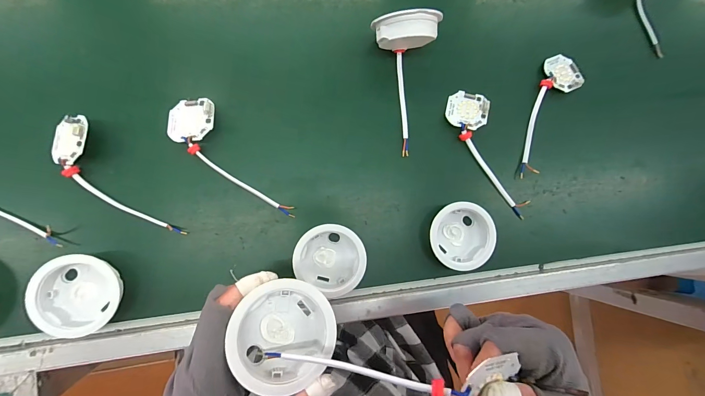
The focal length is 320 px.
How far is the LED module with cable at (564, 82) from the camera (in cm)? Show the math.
Edge pixels: (567, 57), (538, 173)
True span ≈ 14.5 cm
Span in the image = √((567 - 538)² + (173 - 57)²) = 120 px
Distance = focal length × true span / span in the image = 320 × 14.5 / 120 = 38.7 cm
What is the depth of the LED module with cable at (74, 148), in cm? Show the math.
Edge pixels: (73, 115), (177, 233)
True span ≈ 15.0 cm
Span in the image = √((177 - 73)² + (233 - 115)²) = 157 px
Distance = focal length × true span / span in the image = 320 × 15.0 / 157 = 30.6 cm
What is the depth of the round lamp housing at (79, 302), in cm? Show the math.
Edge pixels: (24, 296), (122, 296)
True span ≈ 9.1 cm
Span in the image = 122 - 24 = 98 px
Distance = focal length × true span / span in the image = 320 × 9.1 / 98 = 29.7 cm
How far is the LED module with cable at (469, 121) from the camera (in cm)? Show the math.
Edge pixels: (456, 91), (529, 203)
True span ≈ 15.5 cm
Span in the image = √((529 - 456)² + (203 - 91)²) = 134 px
Distance = focal length × true span / span in the image = 320 × 15.5 / 134 = 37.0 cm
